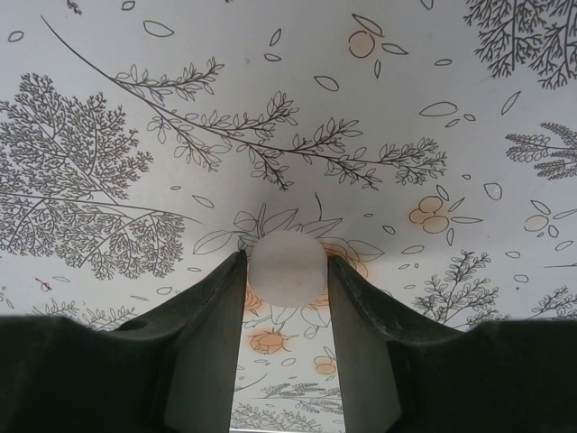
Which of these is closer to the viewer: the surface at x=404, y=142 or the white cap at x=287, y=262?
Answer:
The surface at x=404, y=142.
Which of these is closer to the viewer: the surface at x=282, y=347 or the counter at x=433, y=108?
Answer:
The counter at x=433, y=108.
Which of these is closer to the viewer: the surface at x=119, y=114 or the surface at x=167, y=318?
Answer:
The surface at x=167, y=318.
